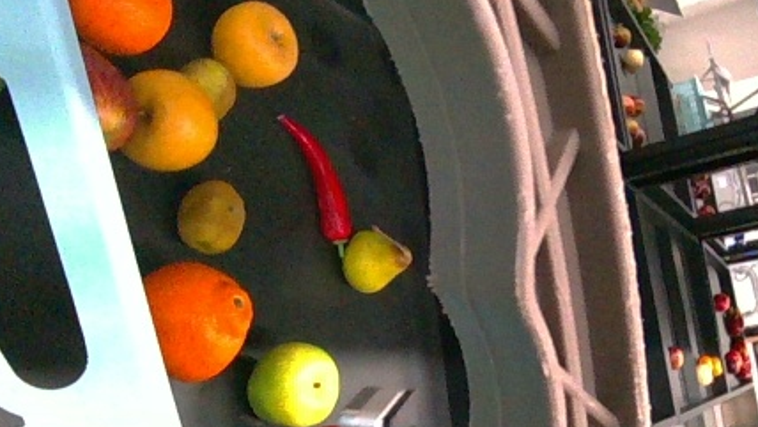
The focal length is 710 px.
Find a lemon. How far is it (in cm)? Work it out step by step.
Position in the image: (211, 209)
Edges: (211, 181), (211, 254)
Apparent span = 254 - 181 = 73 px
Physical span ≈ 6.3 cm
Distance = focal length * physical span / apparent span = 710 * 6.3 / 73 = 61.3 cm
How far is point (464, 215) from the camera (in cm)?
6.5
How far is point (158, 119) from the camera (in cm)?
54.5
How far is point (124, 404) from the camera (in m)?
0.226
